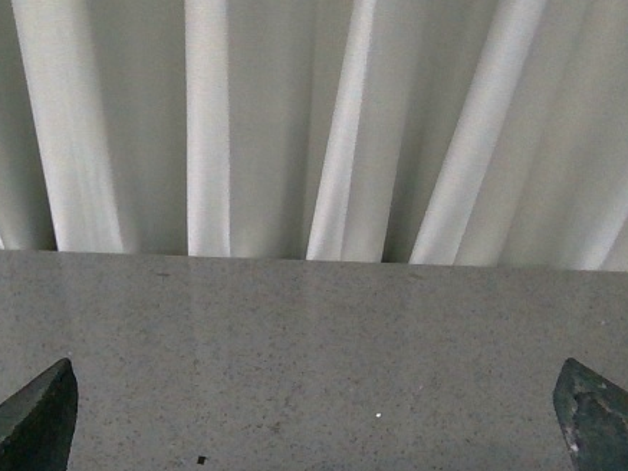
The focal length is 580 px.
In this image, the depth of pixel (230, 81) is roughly 52.7 cm.
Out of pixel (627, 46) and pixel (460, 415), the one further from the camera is pixel (627, 46).
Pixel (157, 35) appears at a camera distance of 54.9 cm.
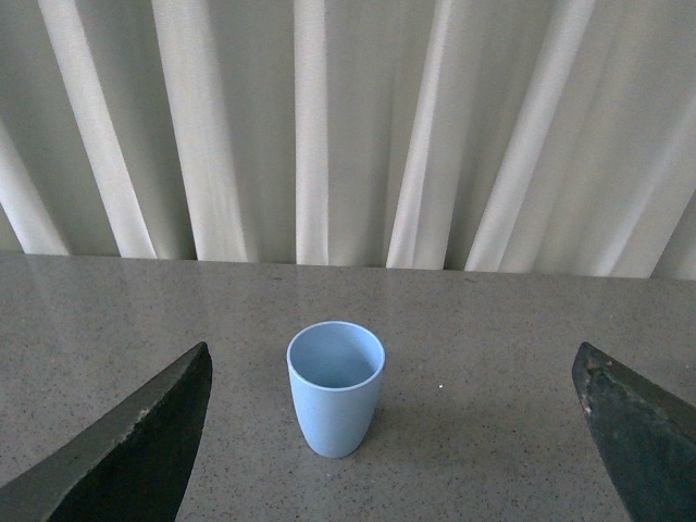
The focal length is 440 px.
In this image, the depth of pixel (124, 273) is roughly 61.8 cm.
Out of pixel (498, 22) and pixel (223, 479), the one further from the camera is pixel (498, 22).
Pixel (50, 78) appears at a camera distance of 53.7 cm.
